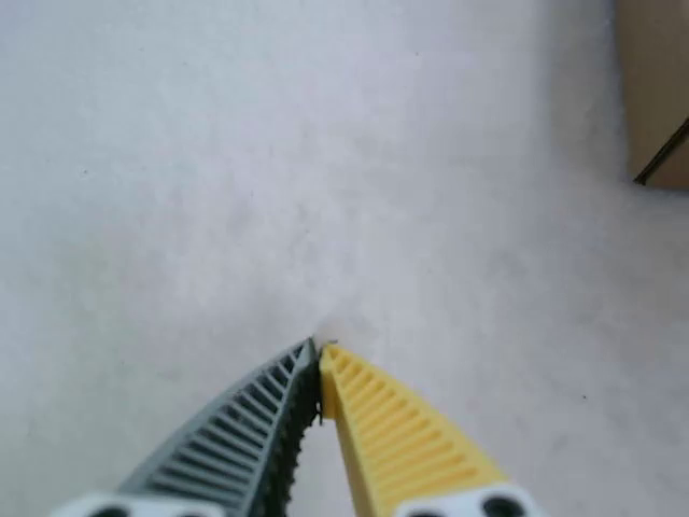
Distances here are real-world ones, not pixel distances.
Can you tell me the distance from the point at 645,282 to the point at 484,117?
86 mm

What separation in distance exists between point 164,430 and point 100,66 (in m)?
0.176

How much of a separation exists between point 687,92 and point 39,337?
9.42 inches

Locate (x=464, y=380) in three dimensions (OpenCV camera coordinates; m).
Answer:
(0.040, 0.040, 0.161)

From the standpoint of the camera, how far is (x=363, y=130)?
20.4cm

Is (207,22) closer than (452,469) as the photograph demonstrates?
No

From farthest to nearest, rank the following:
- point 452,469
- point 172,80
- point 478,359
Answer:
point 172,80, point 478,359, point 452,469

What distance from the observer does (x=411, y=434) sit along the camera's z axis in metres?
0.097

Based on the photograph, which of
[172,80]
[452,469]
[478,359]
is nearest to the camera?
[452,469]

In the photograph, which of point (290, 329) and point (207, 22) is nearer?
point (290, 329)

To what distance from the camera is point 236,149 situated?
208 mm

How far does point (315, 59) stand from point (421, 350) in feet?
0.461

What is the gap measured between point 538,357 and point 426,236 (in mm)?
57

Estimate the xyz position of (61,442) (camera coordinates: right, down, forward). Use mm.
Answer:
(-98, 63, 169)

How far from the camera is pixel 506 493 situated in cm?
7.7

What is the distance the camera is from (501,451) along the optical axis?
15.2 centimetres

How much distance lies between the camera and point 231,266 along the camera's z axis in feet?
0.613

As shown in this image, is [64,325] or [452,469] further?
[64,325]

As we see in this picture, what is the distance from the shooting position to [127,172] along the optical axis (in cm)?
21.0

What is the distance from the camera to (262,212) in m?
0.194

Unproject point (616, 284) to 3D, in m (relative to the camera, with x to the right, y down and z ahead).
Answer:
(0.093, 0.008, 0.167)

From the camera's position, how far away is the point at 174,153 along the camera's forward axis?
8.31 inches

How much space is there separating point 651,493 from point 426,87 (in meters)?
0.166
